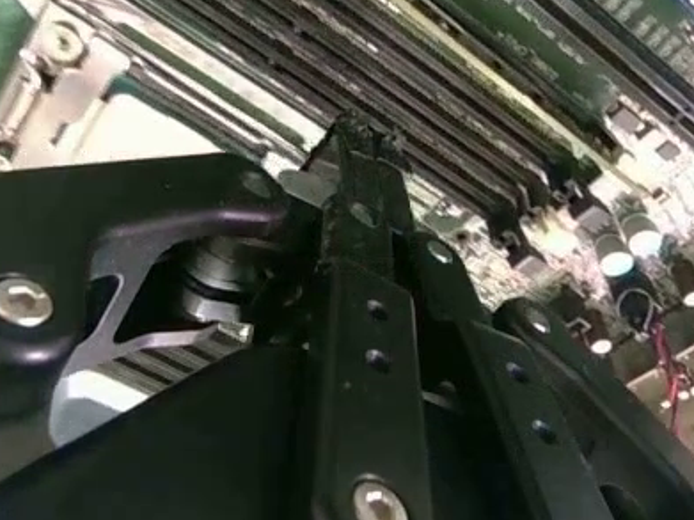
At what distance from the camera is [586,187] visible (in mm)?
170

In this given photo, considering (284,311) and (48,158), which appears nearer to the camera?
(284,311)

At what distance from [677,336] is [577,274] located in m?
0.03

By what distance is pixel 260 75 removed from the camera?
0.16 metres

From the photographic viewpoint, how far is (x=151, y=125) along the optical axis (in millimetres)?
165

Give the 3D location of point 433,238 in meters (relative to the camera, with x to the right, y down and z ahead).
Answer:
(0.016, -0.004, 0.130)

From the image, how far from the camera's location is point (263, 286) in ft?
0.37

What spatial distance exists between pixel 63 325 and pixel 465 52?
11.7cm

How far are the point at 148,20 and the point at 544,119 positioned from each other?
95 millimetres

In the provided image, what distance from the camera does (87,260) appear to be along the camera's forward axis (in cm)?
7.9

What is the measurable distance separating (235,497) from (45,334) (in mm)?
24

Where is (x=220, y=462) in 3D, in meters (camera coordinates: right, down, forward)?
(-0.012, 0.019, 0.069)

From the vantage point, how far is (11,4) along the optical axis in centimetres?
15.3

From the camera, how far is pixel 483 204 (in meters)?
0.18

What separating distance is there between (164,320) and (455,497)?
0.165 ft

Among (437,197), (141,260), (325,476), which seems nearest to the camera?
(325,476)

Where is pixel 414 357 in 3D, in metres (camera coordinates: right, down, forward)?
(0.008, 0.012, 0.088)

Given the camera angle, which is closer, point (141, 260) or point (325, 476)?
point (325, 476)

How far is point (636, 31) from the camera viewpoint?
155 mm

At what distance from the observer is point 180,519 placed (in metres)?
0.06

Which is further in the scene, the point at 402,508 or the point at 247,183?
the point at 247,183

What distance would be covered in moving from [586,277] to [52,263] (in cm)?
16.5

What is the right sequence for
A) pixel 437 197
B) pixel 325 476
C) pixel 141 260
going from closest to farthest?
pixel 325 476 → pixel 141 260 → pixel 437 197
